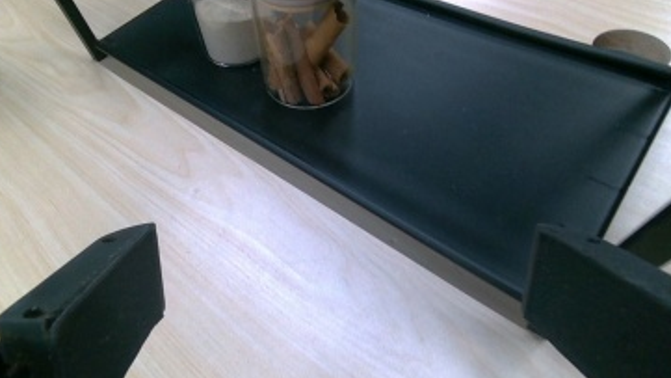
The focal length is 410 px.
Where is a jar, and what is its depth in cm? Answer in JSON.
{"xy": [305, 19], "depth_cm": 22.8}
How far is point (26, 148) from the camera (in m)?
0.302
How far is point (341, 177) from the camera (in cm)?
24.4
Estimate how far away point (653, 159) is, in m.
0.243
